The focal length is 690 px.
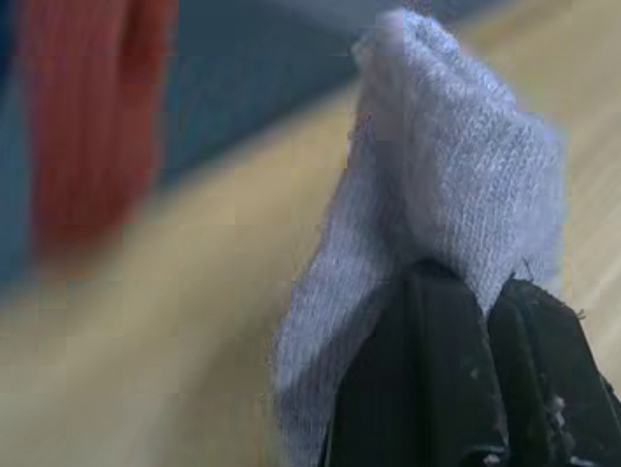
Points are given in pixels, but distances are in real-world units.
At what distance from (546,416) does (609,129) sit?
0.681 feet

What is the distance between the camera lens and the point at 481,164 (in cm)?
8.2

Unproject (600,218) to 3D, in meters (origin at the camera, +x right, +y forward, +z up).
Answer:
(0.096, 0.220, 0.005)

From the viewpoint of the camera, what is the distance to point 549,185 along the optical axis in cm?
8.6

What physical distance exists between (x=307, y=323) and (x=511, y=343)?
1.15 inches

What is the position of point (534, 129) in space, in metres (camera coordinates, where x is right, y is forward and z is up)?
(0.028, 0.084, 0.013)

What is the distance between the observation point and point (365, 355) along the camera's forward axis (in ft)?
0.247

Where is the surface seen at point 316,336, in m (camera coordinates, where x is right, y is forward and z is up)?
(0.001, 0.091, -0.013)

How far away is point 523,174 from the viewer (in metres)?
0.083

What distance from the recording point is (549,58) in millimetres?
258

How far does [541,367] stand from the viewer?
0.067 metres

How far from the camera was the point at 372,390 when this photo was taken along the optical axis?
0.226ft

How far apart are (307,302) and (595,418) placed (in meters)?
0.042

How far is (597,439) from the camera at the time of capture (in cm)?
6.0

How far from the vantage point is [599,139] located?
23.9cm
